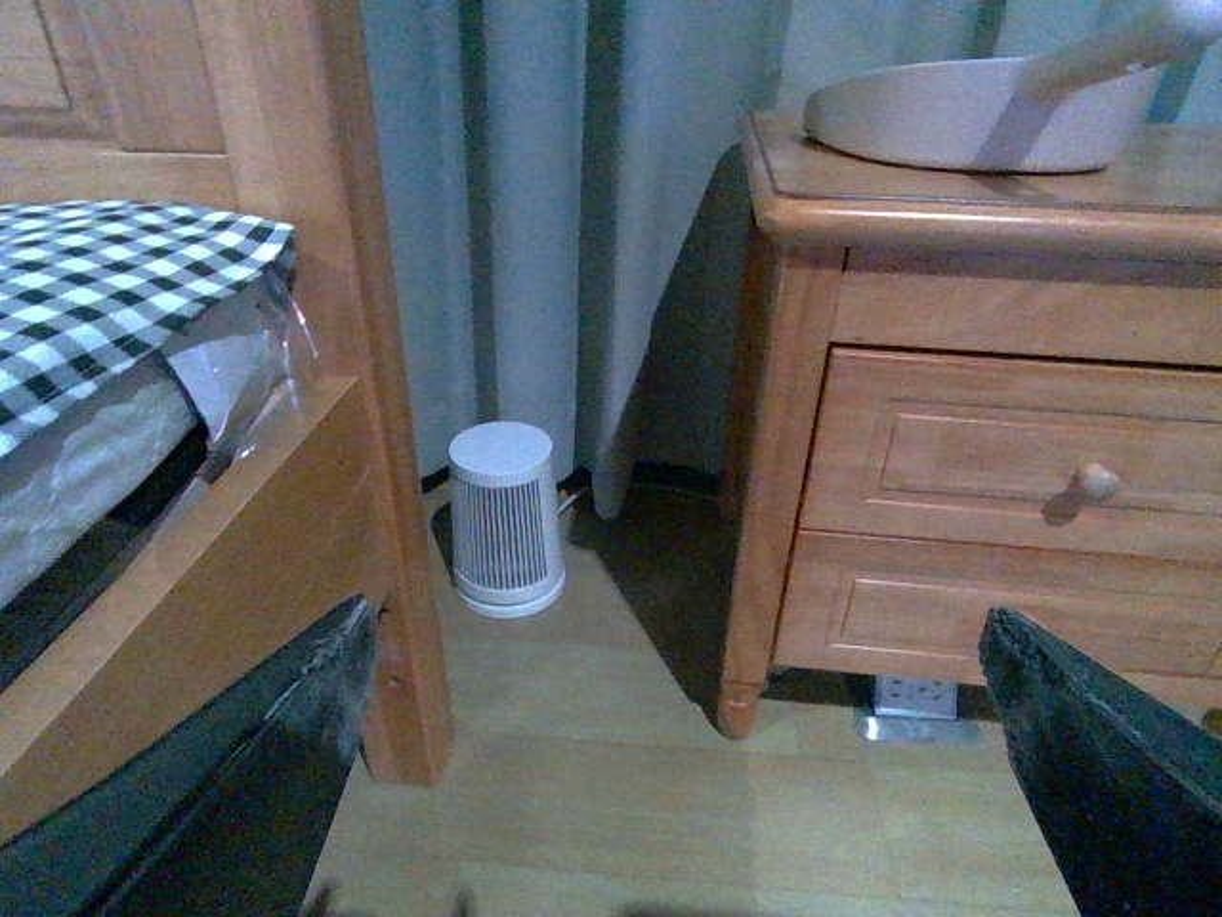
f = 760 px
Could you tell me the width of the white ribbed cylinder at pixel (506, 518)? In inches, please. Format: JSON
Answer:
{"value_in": 4.6}
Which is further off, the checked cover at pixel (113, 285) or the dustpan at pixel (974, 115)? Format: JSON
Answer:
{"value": "dustpan"}
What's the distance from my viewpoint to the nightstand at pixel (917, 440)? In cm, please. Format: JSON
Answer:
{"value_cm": 49.1}
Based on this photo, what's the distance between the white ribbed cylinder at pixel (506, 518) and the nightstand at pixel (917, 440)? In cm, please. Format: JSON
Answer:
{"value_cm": 45.5}
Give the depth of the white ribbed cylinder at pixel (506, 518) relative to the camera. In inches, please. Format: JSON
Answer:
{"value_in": 32.2}
